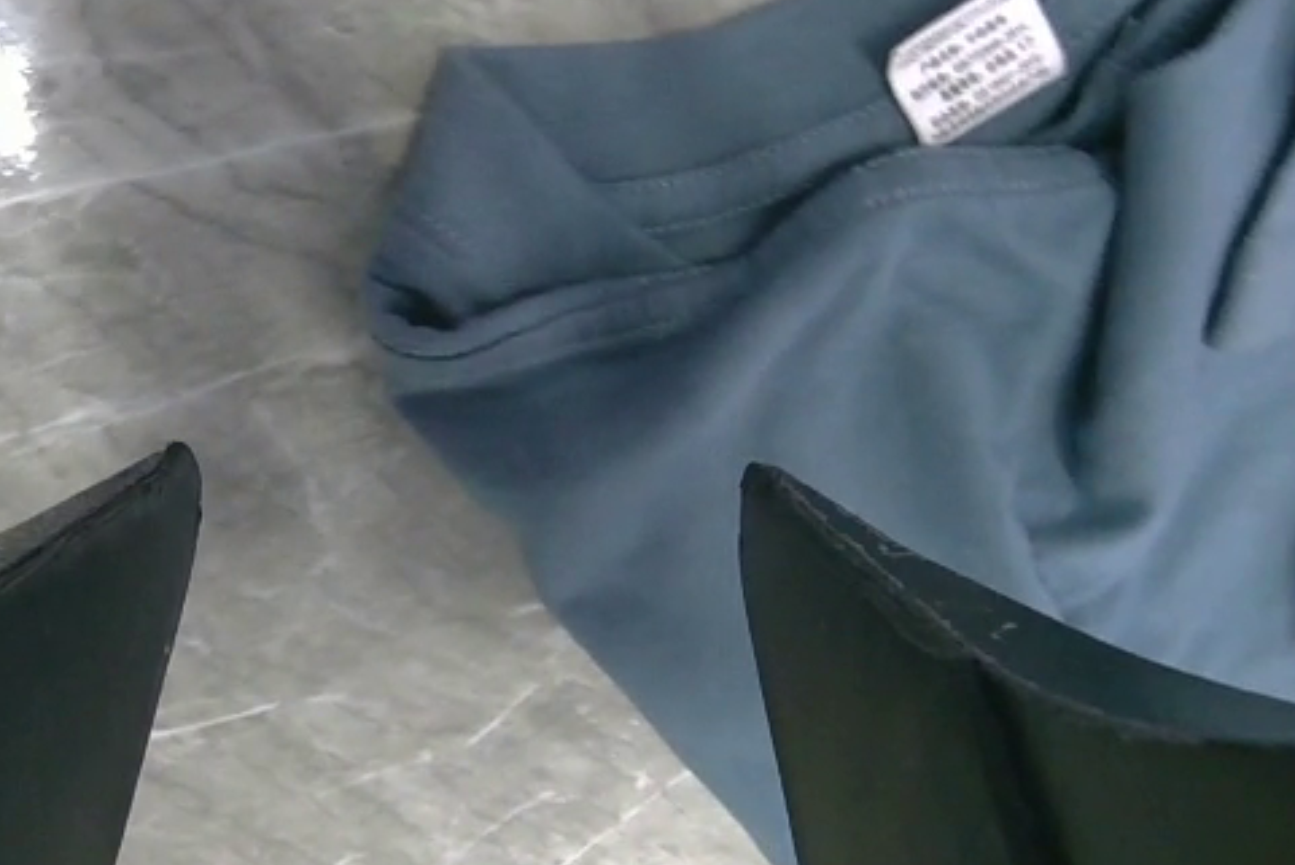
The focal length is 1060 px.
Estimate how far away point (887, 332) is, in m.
0.190
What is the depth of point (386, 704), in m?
0.211
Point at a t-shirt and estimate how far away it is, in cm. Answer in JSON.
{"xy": [1054, 335], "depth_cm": 19.7}
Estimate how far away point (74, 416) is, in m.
0.171
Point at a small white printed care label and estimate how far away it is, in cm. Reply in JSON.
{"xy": [962, 68], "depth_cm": 17.1}
